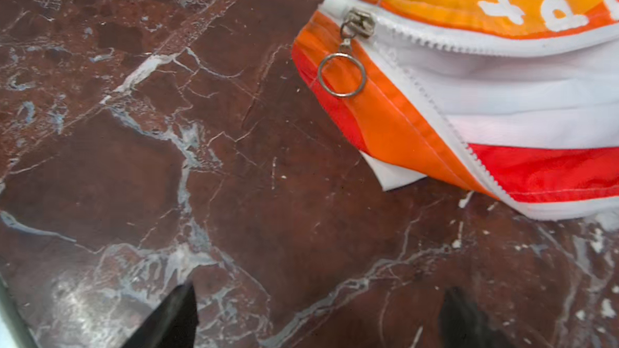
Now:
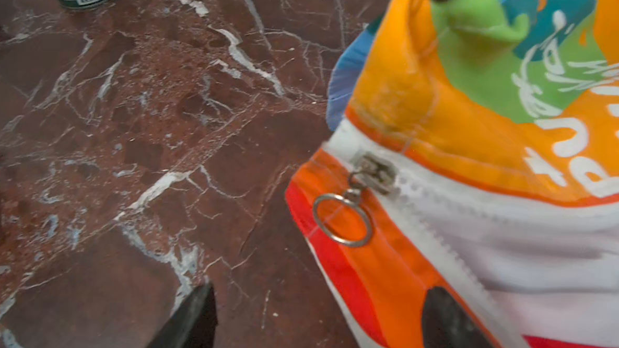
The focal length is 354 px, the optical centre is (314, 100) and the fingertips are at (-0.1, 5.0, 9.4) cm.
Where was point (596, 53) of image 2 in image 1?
out of view
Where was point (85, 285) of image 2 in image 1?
[82, 165]
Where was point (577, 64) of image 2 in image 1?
out of view
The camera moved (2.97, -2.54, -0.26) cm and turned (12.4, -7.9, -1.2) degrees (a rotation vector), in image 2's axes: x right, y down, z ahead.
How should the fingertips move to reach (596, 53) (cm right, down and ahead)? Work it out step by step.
Same point in image 1: out of view, so can't triangulate
Depth ≈ 21.3 cm
Right of the camera ≈ 17.1 cm
Down from the camera ≈ -2.7 cm
Offset = (right, down, depth) - fingertips = (17.1, -2.7, 21.3) - (-0.1, 5.0, 9.4) = (17.2, -7.7, 11.9) cm
Between the fingers? no
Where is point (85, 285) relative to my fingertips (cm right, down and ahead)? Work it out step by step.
Same point in image 1: (82, 165)
Lens distortion: small, but non-square pixels can throw off triangulation
Depth ≈ 20.8 cm
Right of the camera ≈ -13.4 cm
Down from the camera ≈ 10.2 cm
Offset = (right, down, depth) - fingertips = (-13.4, 10.2, 20.8) - (-0.1, 5.0, 9.4) = (-13.3, 5.2, 11.4) cm
Between the fingers? no
